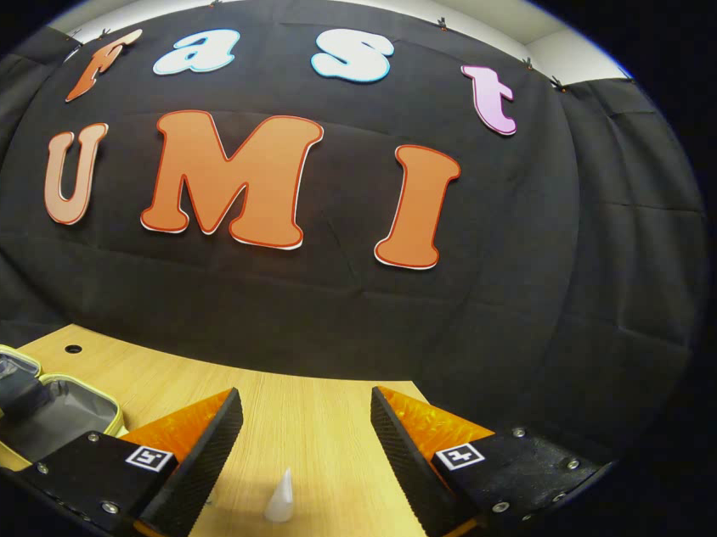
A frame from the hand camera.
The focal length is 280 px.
The z-distance from the camera to the wooden worktop at (317,417) is 523 mm.
From the camera, the point at (397,337) is more distant than the point at (231,289) by 115 mm.
From the point at (115,209) to the wooden worktop at (317,417) it is 692 mm.
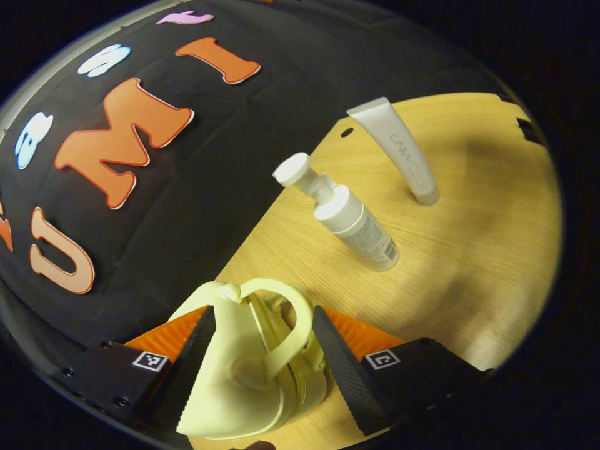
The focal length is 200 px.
The z-distance from the camera to the white pump bottle at (347,215) is 167 mm.
From the camera, the point at (125,295) is more distant than the point at (338,268) by 163 mm.
From the white tube at (400,153) to the white pump bottle at (347,215) it is 117 mm.
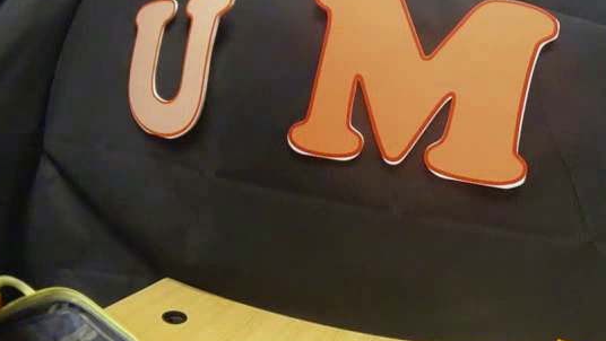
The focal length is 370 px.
The z-distance from the camera to the point at (232,89) is 589 mm.
From the camera, the point at (231,114) is more distant than the point at (599,85) by 229 mm.
From the point at (232,89) to the point at (231,114) it is 45 mm.
